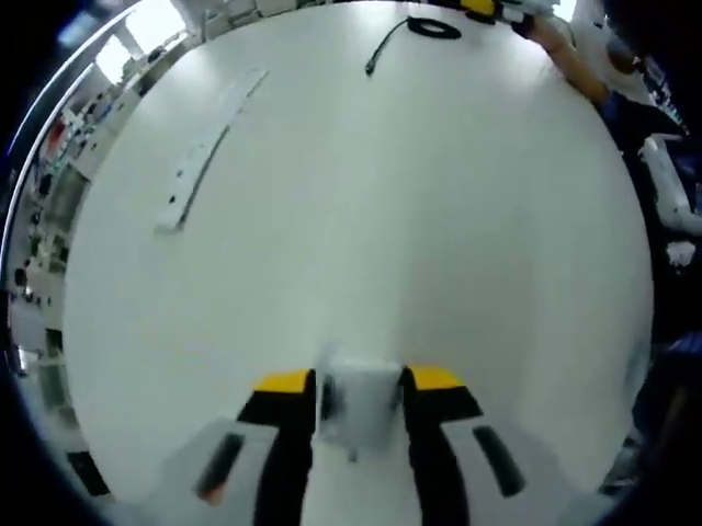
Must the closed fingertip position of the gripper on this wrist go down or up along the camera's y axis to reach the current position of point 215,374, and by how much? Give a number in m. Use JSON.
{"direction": "down", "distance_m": 0.032}

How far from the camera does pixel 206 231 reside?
164mm

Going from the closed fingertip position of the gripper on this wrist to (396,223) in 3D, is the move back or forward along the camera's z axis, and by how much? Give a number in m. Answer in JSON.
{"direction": "forward", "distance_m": 0.023}

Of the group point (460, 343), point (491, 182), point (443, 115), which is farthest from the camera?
point (443, 115)

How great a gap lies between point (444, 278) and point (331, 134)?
144 mm

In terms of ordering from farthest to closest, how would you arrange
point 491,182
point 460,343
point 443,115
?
point 443,115 → point 491,182 → point 460,343

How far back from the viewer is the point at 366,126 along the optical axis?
0.560 ft

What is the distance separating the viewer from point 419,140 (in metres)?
0.16

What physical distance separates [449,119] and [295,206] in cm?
15.4

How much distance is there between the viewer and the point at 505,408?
0.11 m

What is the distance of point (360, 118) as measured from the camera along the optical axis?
6.84 inches

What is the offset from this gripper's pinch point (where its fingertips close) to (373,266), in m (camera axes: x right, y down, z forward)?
(0.014, -0.048, 0.017)

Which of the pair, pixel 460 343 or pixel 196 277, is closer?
pixel 460 343

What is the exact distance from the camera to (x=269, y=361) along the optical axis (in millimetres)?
134

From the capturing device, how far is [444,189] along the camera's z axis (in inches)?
5.87

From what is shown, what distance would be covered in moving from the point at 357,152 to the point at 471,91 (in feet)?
0.52

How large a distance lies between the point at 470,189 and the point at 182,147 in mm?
320

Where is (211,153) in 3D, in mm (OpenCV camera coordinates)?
(-151, -115, 188)

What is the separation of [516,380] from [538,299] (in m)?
0.06

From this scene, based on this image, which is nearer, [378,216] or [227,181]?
[378,216]

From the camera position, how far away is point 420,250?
14.1 centimetres

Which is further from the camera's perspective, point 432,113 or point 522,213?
point 432,113

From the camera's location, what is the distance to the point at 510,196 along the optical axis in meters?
0.14

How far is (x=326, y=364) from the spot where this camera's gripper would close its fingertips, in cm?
1.9

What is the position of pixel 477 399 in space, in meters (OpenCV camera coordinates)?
(0.078, 0.087, 0.114)

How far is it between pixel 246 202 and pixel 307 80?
169 mm

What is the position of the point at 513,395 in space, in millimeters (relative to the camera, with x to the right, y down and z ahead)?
(107, 89, 110)
